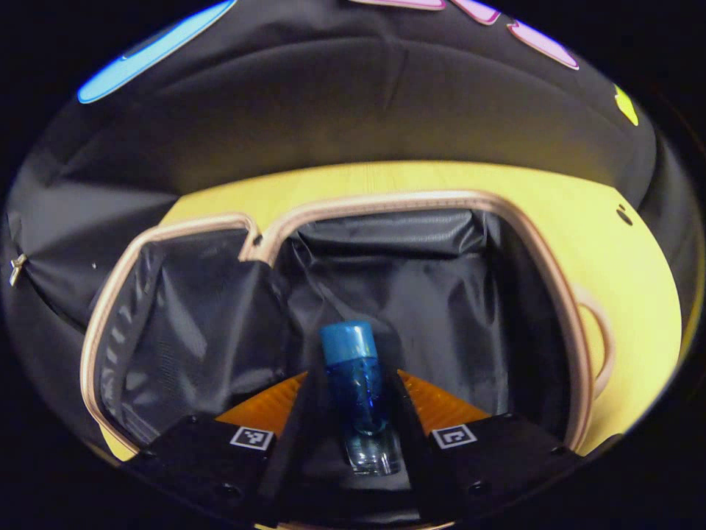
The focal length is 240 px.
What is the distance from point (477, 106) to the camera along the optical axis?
0.226 meters

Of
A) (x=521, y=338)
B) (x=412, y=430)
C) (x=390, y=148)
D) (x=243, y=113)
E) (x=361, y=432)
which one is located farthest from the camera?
(x=390, y=148)

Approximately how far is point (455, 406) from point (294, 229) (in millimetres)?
198

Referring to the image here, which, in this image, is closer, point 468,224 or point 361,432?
point 361,432

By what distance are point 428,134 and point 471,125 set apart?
7.4cm

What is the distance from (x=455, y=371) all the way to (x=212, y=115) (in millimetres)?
441

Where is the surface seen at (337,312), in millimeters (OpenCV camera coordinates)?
(-13, 47, 204)

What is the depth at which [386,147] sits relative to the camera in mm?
344

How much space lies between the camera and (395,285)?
0.692ft

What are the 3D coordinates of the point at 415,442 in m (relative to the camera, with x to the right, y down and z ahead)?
(0.024, 0.077, 0.064)

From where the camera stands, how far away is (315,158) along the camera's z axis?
0.373m

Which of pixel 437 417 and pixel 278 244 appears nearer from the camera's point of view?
pixel 437 417

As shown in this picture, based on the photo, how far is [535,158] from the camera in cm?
31.0

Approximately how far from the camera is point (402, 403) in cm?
9.8

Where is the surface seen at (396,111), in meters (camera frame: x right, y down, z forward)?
(0.059, -0.240, 0.259)

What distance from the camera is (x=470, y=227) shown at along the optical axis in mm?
205

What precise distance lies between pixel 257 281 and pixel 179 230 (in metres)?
0.184

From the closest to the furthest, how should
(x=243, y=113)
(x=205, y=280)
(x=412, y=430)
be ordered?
1. (x=412, y=430)
2. (x=205, y=280)
3. (x=243, y=113)

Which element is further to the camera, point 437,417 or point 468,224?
point 468,224

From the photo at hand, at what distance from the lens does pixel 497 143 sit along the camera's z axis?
297 mm

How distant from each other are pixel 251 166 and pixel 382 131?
243 millimetres

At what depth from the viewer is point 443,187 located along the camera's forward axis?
334mm

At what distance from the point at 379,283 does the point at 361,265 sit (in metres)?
0.028
